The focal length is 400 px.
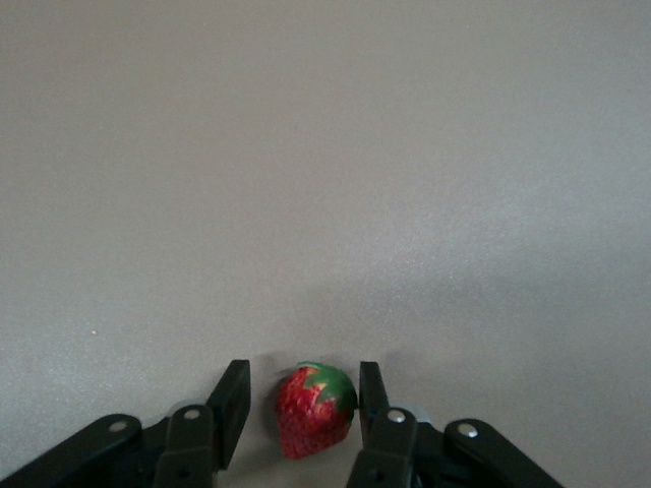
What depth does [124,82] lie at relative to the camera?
0.193 metres

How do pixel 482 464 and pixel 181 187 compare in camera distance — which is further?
pixel 181 187

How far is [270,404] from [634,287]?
7.24 inches

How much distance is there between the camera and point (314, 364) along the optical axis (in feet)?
0.520

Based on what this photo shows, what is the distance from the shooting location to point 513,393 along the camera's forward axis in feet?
0.577

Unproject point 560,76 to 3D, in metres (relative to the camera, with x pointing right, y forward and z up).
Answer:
(0.130, 0.219, 0.096)

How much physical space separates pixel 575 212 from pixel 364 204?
4.30 inches

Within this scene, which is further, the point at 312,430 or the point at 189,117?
the point at 189,117

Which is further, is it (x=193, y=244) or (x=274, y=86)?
(x=274, y=86)

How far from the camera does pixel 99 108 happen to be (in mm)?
189

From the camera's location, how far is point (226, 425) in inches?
4.93

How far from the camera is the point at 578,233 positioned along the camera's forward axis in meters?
0.197

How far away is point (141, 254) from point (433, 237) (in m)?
0.135

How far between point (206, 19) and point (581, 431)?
271mm

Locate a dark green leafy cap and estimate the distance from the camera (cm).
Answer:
(336, 383), 14.9 cm

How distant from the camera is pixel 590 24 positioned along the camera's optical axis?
230 millimetres

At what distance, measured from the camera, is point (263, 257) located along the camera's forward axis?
180 millimetres

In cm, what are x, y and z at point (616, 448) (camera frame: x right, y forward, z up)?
(12.8, 17.5, -8.9)
